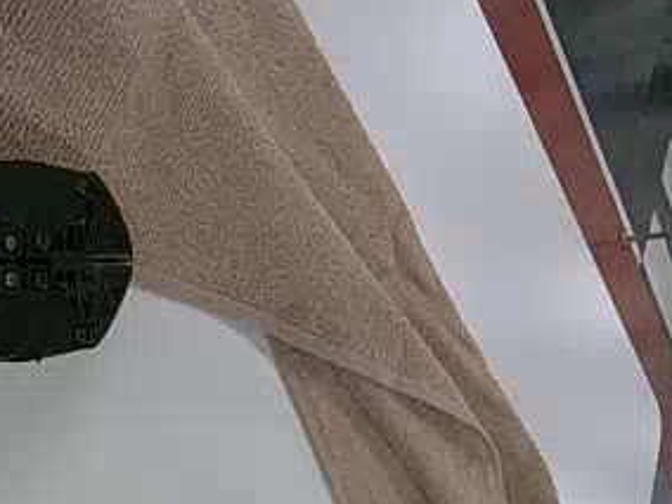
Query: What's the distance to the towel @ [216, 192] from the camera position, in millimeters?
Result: 223
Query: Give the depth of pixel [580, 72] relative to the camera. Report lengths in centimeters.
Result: 304.6
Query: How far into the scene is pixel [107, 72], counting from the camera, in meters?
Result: 0.188
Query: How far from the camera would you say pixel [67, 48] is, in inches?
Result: 7.1
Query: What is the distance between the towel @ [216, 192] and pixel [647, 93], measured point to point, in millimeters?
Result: 4611
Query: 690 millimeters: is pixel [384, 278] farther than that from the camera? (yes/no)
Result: no
